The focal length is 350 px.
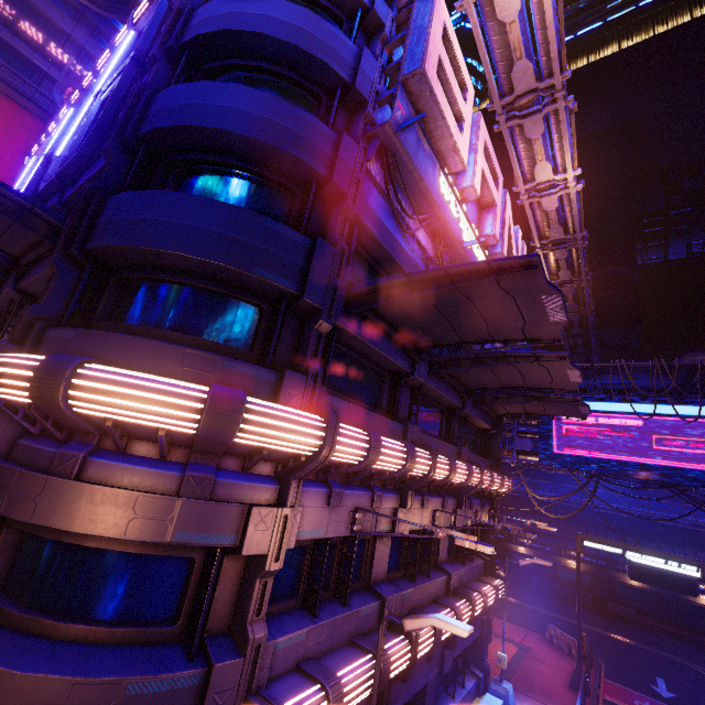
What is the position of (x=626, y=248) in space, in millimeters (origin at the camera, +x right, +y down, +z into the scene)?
(46618, -17728, 60031)

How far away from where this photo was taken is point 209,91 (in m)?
7.68

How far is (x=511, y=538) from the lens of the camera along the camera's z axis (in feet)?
136

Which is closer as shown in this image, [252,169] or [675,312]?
[252,169]

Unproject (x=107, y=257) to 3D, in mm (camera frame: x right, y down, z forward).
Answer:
(-4878, -1896, 7016)

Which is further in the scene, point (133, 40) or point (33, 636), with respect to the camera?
point (133, 40)

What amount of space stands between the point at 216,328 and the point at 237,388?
4.89 ft

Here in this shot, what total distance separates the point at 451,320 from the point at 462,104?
710cm

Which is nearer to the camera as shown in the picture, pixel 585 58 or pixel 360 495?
pixel 360 495

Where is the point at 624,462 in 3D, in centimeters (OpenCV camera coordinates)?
(1559, 629, 2023)

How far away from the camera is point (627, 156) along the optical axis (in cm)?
6150

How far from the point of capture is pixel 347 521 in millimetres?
8398

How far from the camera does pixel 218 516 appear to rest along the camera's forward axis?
577cm

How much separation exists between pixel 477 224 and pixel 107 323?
13.0 metres

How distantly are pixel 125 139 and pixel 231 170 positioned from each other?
98.8 inches

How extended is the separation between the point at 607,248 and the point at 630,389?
5271 cm

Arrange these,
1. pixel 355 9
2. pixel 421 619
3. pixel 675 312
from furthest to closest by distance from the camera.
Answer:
pixel 675 312, pixel 355 9, pixel 421 619

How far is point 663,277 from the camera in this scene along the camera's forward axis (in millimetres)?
67875

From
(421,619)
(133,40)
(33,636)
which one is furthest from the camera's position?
(133,40)

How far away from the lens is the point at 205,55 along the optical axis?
8.84 metres

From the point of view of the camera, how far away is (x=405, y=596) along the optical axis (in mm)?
10594

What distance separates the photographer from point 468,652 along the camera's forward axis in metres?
16.2

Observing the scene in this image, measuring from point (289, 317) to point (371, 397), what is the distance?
4290 mm
